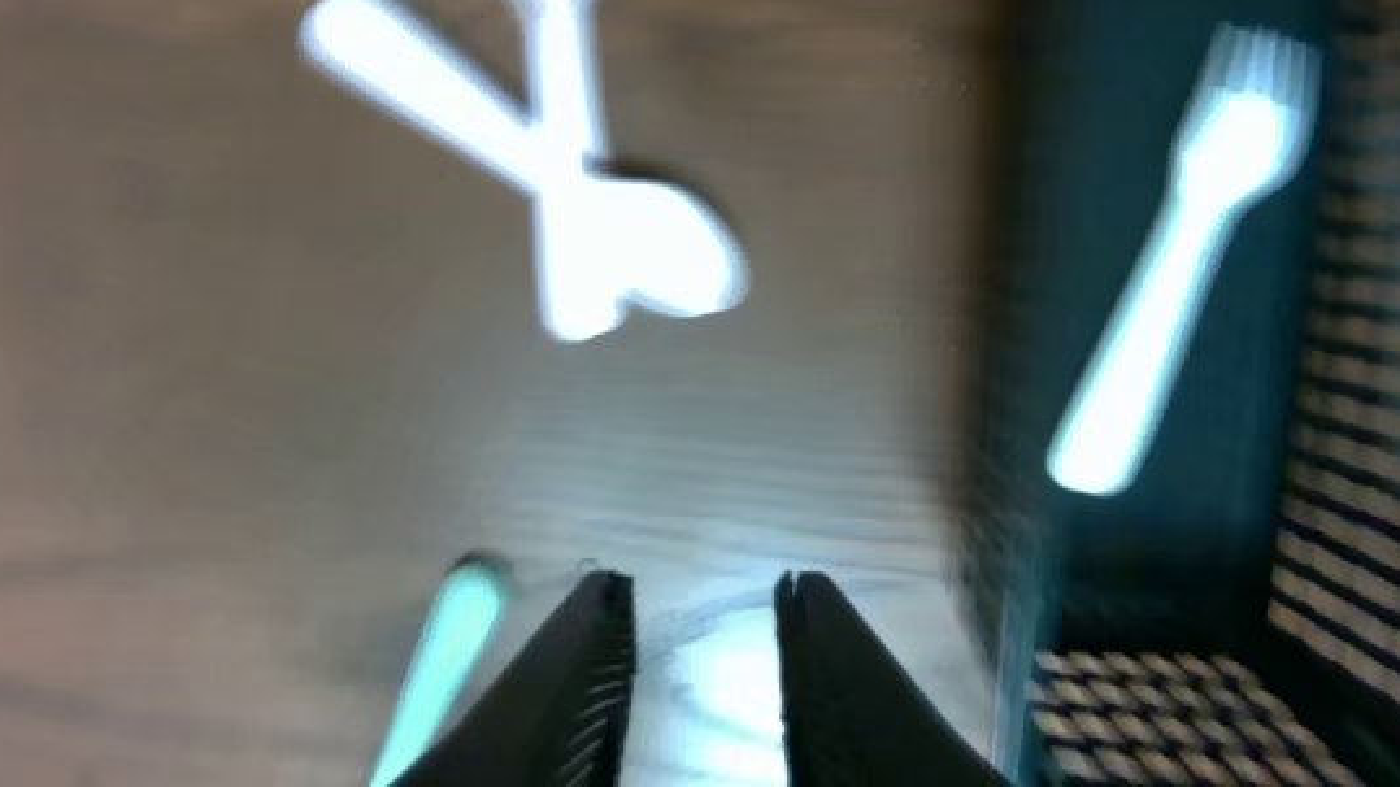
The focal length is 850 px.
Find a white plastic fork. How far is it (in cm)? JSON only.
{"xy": [1245, 128], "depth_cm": 27.0}
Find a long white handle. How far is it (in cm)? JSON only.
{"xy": [1107, 432], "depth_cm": 28.8}
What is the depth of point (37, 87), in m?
0.272
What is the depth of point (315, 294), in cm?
28.2
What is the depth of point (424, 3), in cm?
27.0
